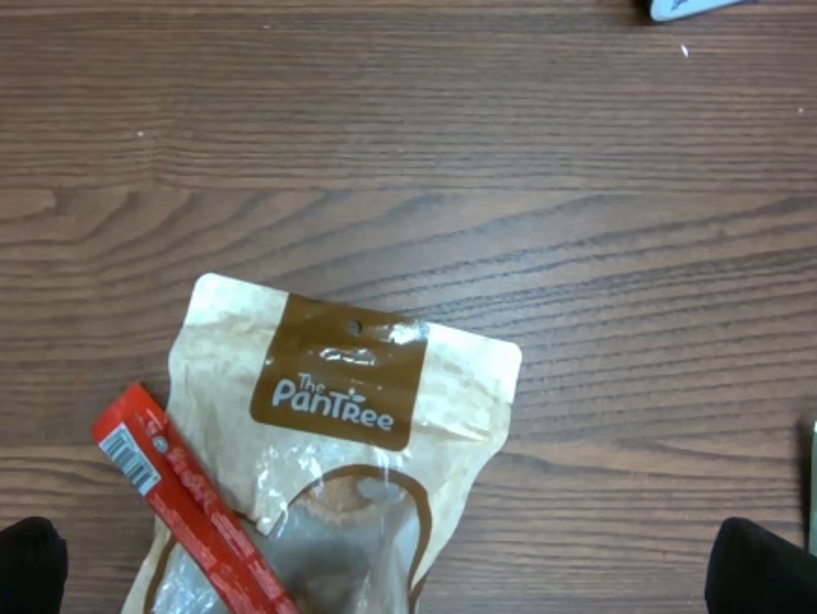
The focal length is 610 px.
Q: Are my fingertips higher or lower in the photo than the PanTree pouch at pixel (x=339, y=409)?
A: The fingertips are lower in the photo.
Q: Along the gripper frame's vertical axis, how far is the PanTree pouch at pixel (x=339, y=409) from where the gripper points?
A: In the gripper's own frame, the vertical correction needed to align with the PanTree pouch at pixel (x=339, y=409) is 6.9 cm down.
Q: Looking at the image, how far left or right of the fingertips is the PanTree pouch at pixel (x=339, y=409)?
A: For the PanTree pouch at pixel (x=339, y=409): 1.6 cm to the left.
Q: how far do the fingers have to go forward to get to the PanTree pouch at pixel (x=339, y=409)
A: Looks like 15.0 cm.
